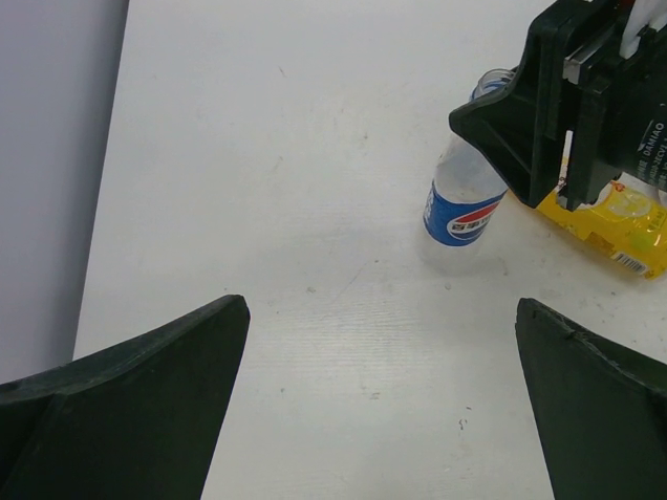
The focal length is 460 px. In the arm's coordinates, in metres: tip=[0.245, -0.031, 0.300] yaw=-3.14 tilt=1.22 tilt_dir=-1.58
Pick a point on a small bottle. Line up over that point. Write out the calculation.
Small bottle: pixel (468, 190)
Going straight down, the gripper lands at: (382, 373)
Error right in the picture ≈ 0.056 m
Error up in the picture ≈ 0.111 m
Picture right, in the arm's axes = (cos(yaw), sin(yaw)) = (cos(-3.14), sin(-3.14)) = (-1.000, -0.002)
Picture up, in the arm's axes = (-sin(yaw), cos(yaw)) = (0.002, -1.000)
Move = error right × picture right + error up × picture up = 0.056 × (-1.000, -0.002) + 0.111 × (0.002, -1.000) = (-0.056, -0.111) m
New position = tip + move = (0.245, -0.031) + (-0.056, -0.111) = (0.189, -0.142) m
Distance to move = √((-0.056)² + (-0.111)²) = 0.124 m
Already lined up (within 0.02 m)? 0.124 ≥ 0.02, so no
